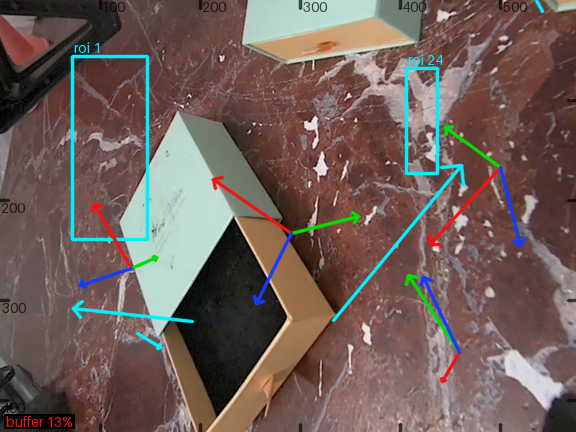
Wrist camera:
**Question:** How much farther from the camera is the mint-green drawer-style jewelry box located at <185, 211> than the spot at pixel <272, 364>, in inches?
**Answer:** Approx. 1.7 in.

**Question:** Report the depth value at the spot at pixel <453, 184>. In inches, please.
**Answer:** Approx. 8.1 in.

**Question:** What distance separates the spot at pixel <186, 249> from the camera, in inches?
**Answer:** Approx. 11.0 in.

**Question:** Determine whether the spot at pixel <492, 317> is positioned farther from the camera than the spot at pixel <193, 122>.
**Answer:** No.

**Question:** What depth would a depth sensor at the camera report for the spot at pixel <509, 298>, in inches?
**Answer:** Approx. 7.4 in.

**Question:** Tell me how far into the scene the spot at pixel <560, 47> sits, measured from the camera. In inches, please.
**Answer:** Approx. 6.9 in.

